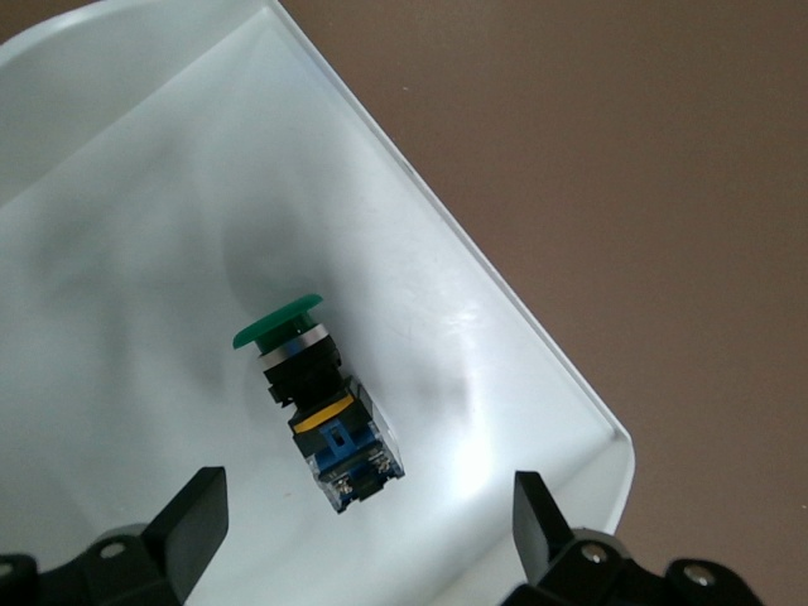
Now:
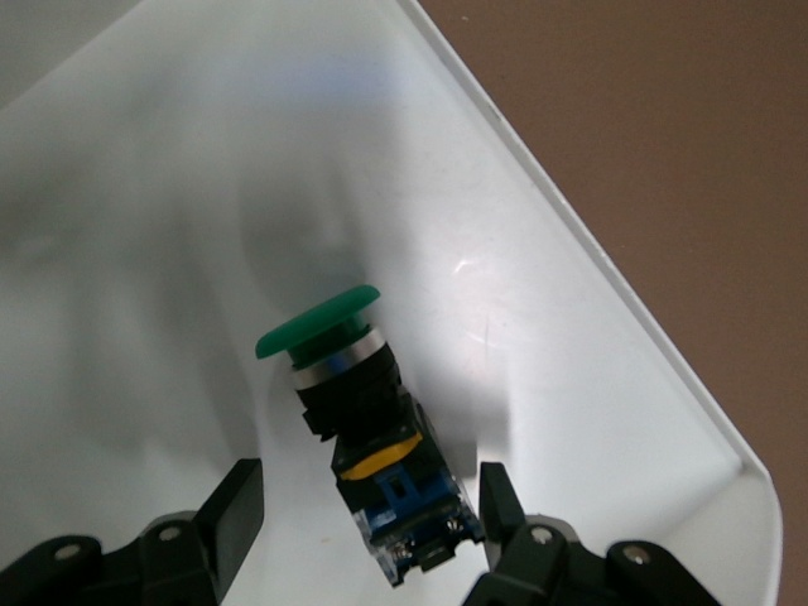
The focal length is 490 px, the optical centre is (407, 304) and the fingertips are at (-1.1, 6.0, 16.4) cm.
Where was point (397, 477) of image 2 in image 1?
[337, 429]
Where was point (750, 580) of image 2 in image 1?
[606, 508]
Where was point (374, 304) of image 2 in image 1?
[321, 308]
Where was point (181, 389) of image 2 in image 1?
[178, 376]
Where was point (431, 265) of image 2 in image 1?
[366, 280]
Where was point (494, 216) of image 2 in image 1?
[414, 243]
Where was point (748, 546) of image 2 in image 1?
[609, 487]
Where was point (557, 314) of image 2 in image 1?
[464, 315]
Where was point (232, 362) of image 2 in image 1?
[217, 354]
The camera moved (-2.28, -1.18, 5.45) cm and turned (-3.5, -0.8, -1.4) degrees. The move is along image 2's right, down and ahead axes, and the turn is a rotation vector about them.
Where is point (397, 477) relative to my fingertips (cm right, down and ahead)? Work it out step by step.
Same point in image 1: (337, 429)
Lens distortion: small
Without the rotation = (337, 429) rotated by (3.5, 0.8, 1.4) degrees = (342, 396)
Shift in y = 396 - 477 = -81 px
Pixels from centre = 396 - 304 = 92 px
Depth = (focal length * move down - pixels from centre * move ahead) / shift = (490 * (-1.18) - 92 * 5.45) / (-81) = (-578.2 - 501.4) / (-81) = -1079.6 / (-81) = 13.3 cm
Right of the camera = (x - centre x) * depth / focal length = (397 - 407) * 13.3 / 490 = -0.3 cm
Down from the camera = (y - centre y) * depth / focal length = (477 - 304) * 13.3 / 490 = 4.7 cm
From the fingertips = (right, down, depth) - fingertips = (-0.3, 4.7, 13.3) - (-1.1, 6.0, 16.4) = (0.8, -1.3, -3.1) cm
Between the fingers? maybe
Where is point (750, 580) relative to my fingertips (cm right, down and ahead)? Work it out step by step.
Same point in image 1: (606, 508)
Lens distortion: small
Without the rotation = (606, 508) rotated by (3.5, 0.8, 1.4) degrees = (605, 479)
Shift in x = 605 - 750 = -145 px
Pixels from centre = 605 - 407 = 198 px
Depth = (focal length * move right - pixels from centre * move ahead) / shift = (490 * (-2.28) - 198 * 5.45) / (-145) = (-1117.2 - 1079.1) / (-145) = -2196.3 / (-145) = 15.1 cm
Right of the camera ~ 10.7 cm
Down from the camera ~ 8.5 cm
From the fingertips = (right, down, depth) - fingertips = (10.7, 8.5, 15.1) - (-1.1, 6.0, 16.4) = (11.8, 2.5, -1.3) cm
Between the fingers? no
